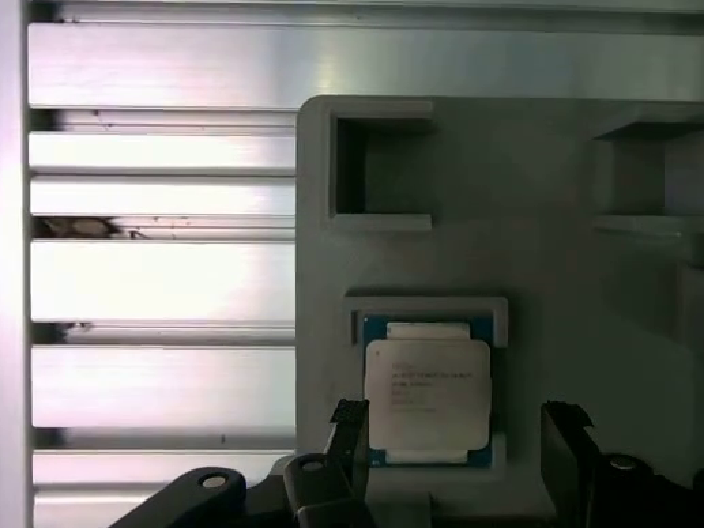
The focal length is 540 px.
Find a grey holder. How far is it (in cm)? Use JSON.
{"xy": [672, 159], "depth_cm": 19.0}
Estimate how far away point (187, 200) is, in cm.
20.0
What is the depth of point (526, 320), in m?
0.197
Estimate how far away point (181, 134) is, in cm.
19.9
